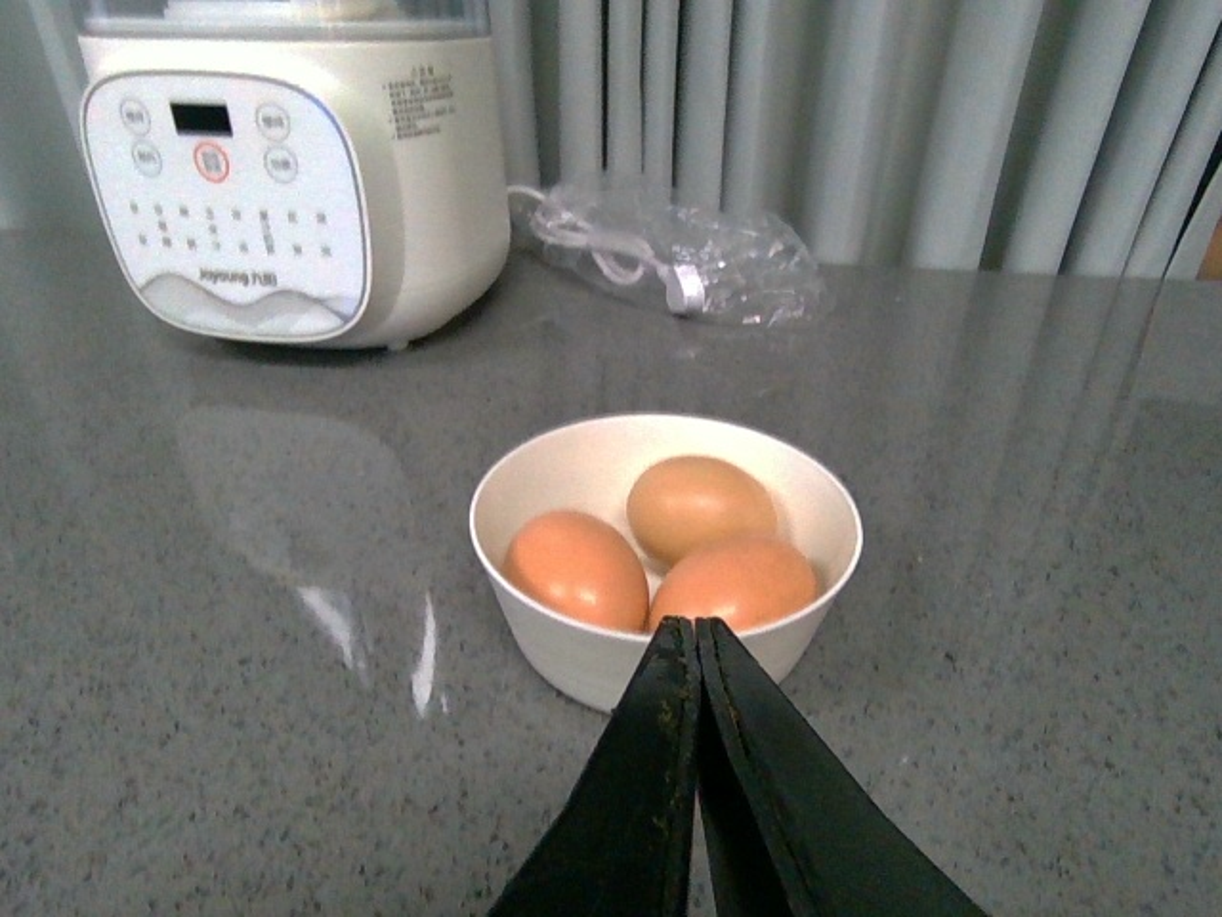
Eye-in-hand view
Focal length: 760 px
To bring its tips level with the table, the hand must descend 10.6 cm.
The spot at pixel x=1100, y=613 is 0.0 cm above the table.
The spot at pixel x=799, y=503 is 3.5 cm above the table.
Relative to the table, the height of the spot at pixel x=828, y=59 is 15.0 cm.
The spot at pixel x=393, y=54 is 16.0 cm above the table.
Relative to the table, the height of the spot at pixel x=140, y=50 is 16.1 cm.
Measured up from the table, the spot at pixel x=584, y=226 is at 3.3 cm.
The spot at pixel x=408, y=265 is 6.0 cm above the table.
